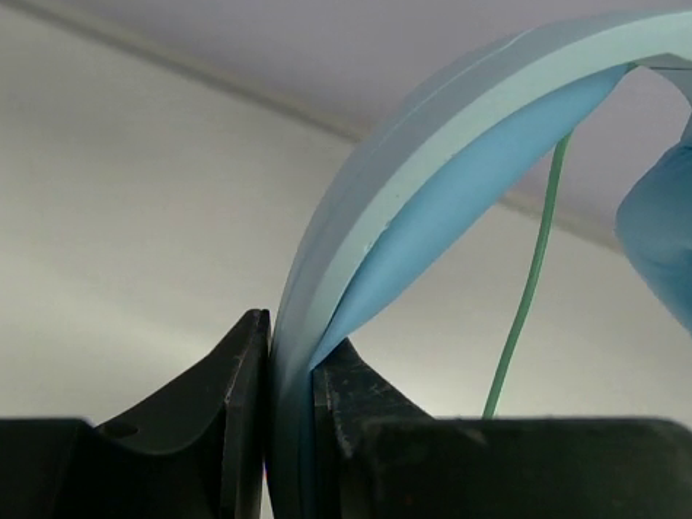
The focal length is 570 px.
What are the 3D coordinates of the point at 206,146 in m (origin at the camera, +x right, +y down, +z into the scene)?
(-0.116, -0.093, 0.465)

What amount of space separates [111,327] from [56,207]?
3.93 inches

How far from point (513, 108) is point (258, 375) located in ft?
0.22

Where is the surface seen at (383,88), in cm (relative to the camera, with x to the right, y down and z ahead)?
(3.1, -14.4, 48.3)

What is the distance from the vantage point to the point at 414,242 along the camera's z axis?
113 millimetres

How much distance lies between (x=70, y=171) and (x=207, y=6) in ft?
0.55

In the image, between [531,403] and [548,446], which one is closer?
[548,446]

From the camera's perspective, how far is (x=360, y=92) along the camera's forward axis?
49.4 cm

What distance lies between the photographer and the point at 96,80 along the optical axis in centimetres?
45.5

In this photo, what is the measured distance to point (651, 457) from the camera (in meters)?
0.03

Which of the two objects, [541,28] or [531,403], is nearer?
[541,28]

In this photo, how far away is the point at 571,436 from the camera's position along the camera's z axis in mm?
33

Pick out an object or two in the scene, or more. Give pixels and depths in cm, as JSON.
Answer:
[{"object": "headband", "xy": [455, 123], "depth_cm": 10.3}]

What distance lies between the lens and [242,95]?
1.639 feet

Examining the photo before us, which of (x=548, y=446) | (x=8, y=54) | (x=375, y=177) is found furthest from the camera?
(x=8, y=54)

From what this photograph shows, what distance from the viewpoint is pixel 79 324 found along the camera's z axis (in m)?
0.38

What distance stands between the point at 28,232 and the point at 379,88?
0.30 metres

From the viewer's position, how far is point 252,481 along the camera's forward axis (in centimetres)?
10.5
